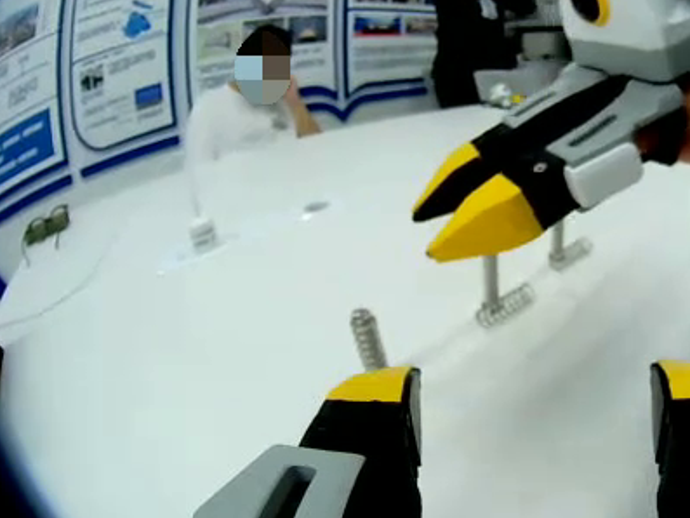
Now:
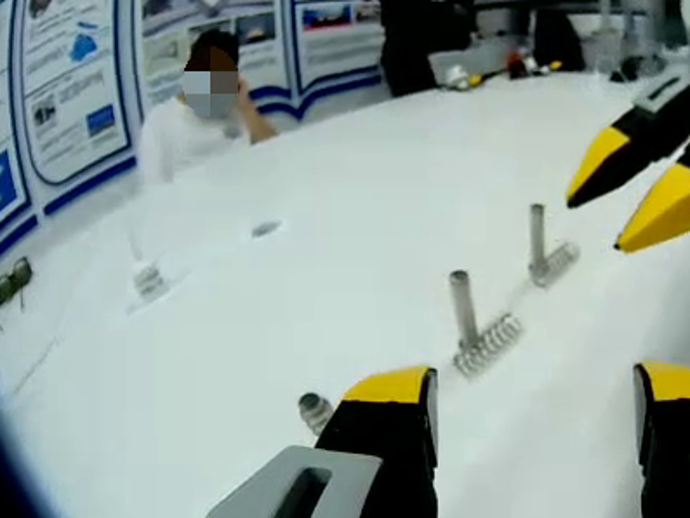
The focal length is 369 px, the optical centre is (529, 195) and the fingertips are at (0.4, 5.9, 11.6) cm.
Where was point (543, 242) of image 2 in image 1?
[562, 237]
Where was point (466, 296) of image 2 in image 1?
[493, 267]
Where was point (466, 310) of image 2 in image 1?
[491, 277]
